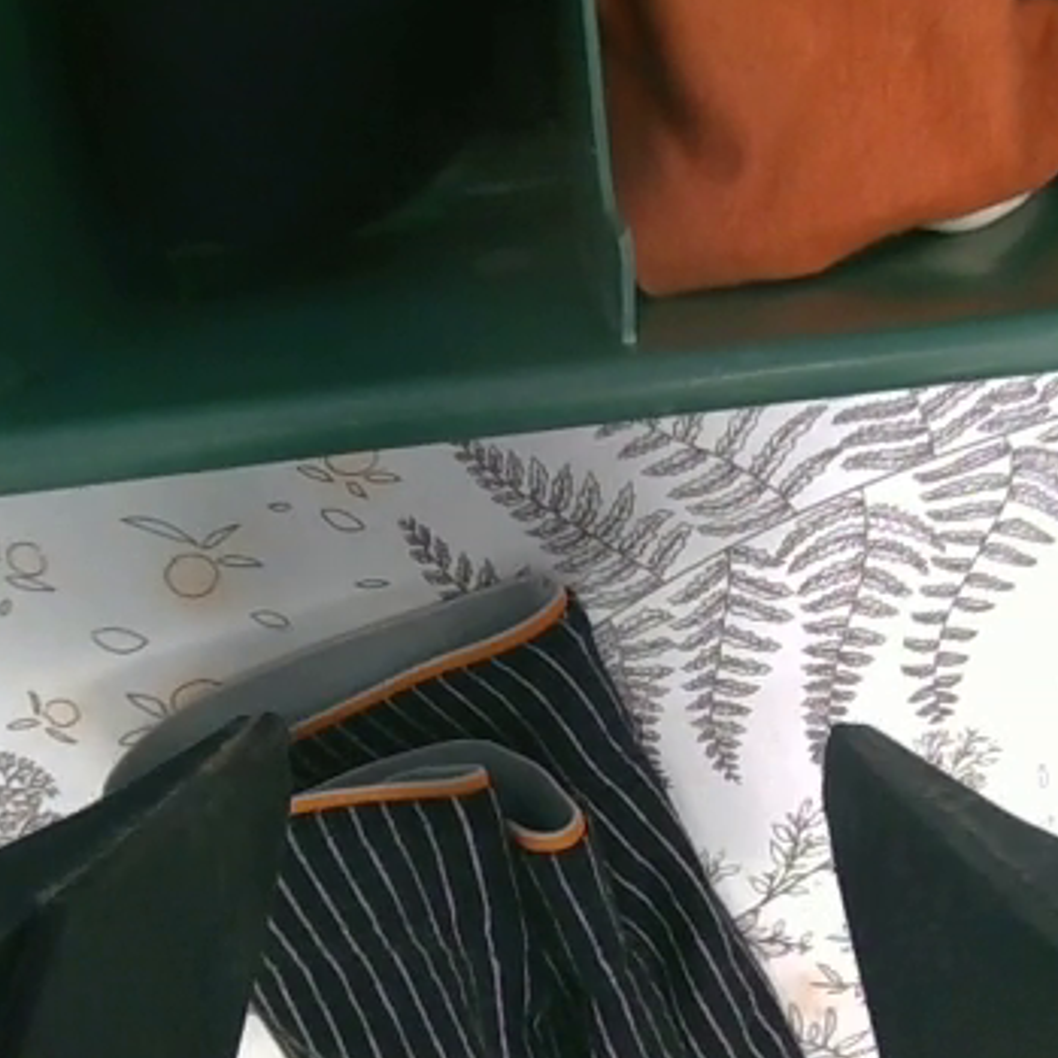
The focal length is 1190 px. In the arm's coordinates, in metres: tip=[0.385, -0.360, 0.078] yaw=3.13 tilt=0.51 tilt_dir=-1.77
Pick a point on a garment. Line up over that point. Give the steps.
Garment: pixel (522, 1011)
Where the gripper would land: (531, 632)
Offset right in the picture ≈ -0.002 m
Offset up in the picture ≈ -0.059 m
Picture right, in the arm's axes = (cos(yaw), sin(yaw)) = (cos(3.13), sin(3.13)) = (-1.000, 0.012)
Picture up, in the arm's axes = (-sin(yaw), cos(yaw)) = (-0.012, -1.000)
Move = offset right * picture right + offset up * picture up = -0.002 * (-1.000, 0.012) + (-0.059) * (-0.012, -1.000) = (0.003, 0.059) m
New position = tip + move = (0.385, -0.360) + (0.003, 0.059) = (0.388, -0.301) m
Length of the move = sqrt(0.003^2 + 0.059^2) = 0.059 m
Lined up already (within 0.02 m)? 0.059 >= 0.02, so no
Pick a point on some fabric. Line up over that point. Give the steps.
Fabric: pixel (835, 71)
Where the gripper would land: (531, 632)
Offset right in the picture ≈ 0.027 m
Offset up in the picture ≈ 0.078 m
Picture right, in the arm's axes = (cos(yaw), sin(yaw)) = (cos(3.13), sin(3.13)) = (-1.000, 0.012)
Picture up, in the arm's axes = (-sin(yaw), cos(yaw)) = (-0.012, -1.000)
Move = offset right * picture right + offset up * picture up = 0.027 * (-1.000, 0.012) + 0.078 * (-0.012, -1.000) = (-0.028, -0.078) m
New position = tip + move = (0.385, -0.360) + (-0.028, -0.078) = (0.357, -0.438) m
Length of the move = sqrt((-0.028)^2 + (-0.078)^2) = 0.083 m
Lined up already (within 0.02 m)? 0.083 >= 0.02, so no
